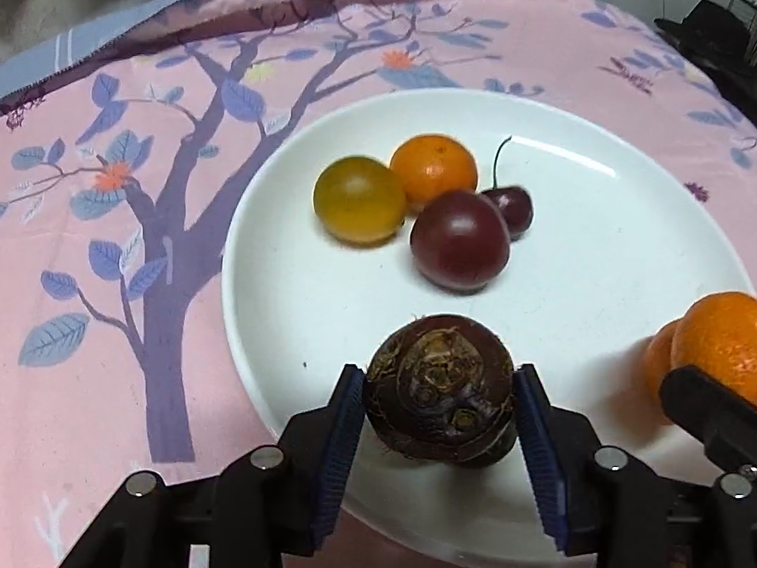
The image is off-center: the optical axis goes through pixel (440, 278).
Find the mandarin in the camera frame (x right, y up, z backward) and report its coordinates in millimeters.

(85, -22, -101)

